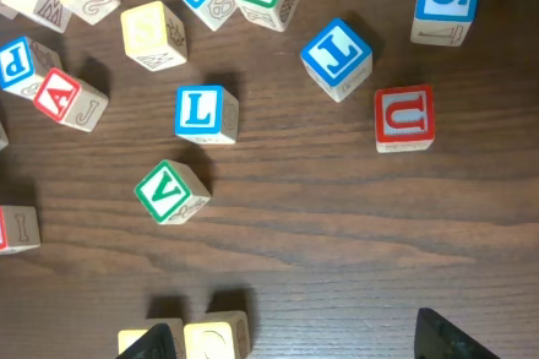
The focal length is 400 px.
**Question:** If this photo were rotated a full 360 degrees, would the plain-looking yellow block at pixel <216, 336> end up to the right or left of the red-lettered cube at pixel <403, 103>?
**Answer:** left

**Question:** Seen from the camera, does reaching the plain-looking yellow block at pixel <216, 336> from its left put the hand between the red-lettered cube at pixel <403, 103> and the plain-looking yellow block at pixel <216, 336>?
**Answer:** no

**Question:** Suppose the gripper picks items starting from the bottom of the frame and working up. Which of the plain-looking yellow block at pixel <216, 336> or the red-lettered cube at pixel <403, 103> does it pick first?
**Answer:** the plain-looking yellow block

